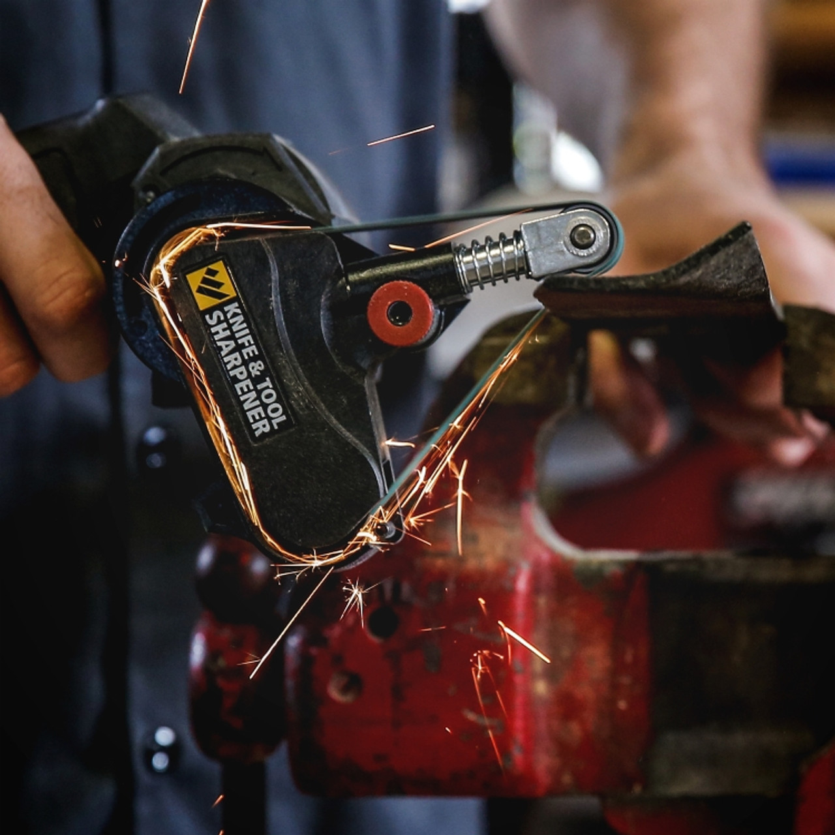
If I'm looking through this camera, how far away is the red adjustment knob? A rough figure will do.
approximately 31 cm
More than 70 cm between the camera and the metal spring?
no
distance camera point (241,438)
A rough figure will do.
approximately 31 cm
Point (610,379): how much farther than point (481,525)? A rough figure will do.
approximately 10 cm
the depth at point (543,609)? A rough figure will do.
approximately 36 cm
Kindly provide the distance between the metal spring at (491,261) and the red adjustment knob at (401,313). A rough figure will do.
approximately 3 cm
